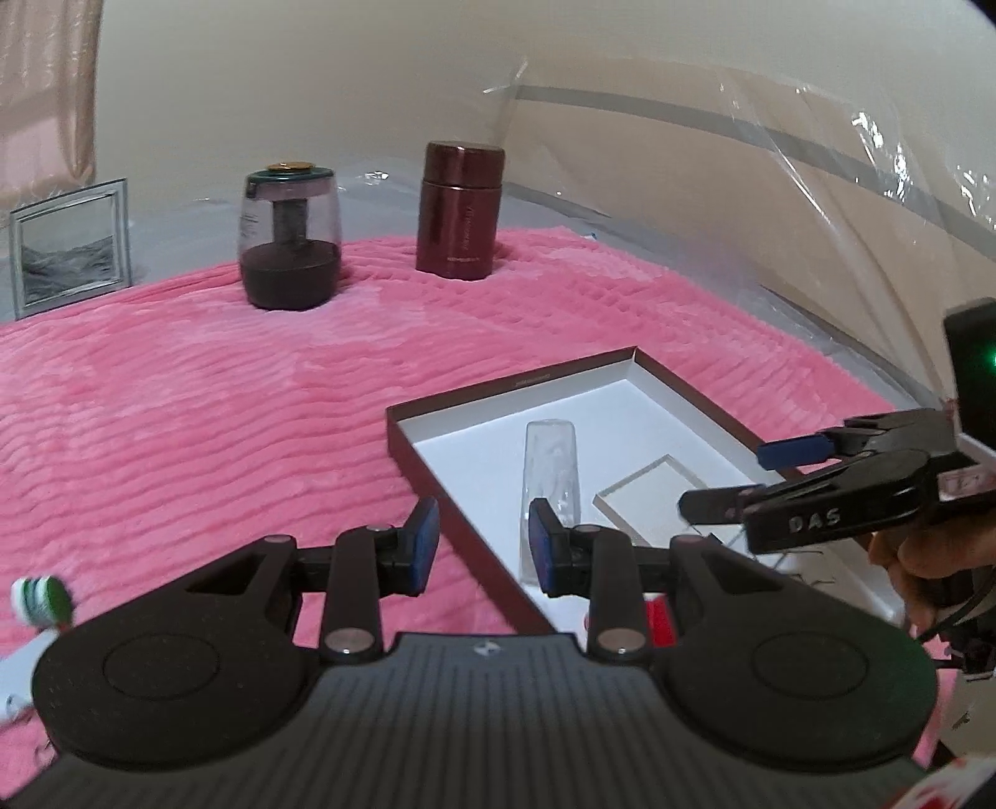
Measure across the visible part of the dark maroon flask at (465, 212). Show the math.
Actual span ≈ 10.9 cm
Opposite edges: (419, 208), (498, 216)
Span in the image = sqrt((498 - 419)^2 + (216 - 208)^2) = 79 px
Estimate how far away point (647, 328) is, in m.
0.554
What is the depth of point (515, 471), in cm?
31.8
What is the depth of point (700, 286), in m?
0.707
